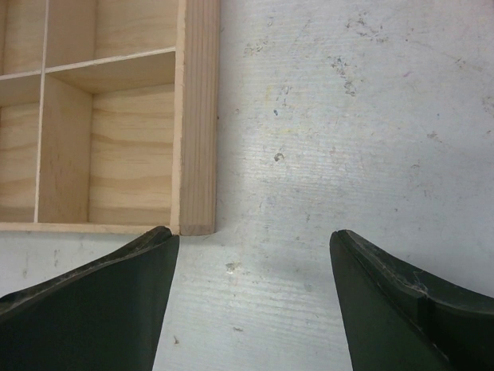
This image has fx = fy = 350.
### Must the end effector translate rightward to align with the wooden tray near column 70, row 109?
No

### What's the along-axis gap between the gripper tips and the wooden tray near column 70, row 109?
13.5 cm

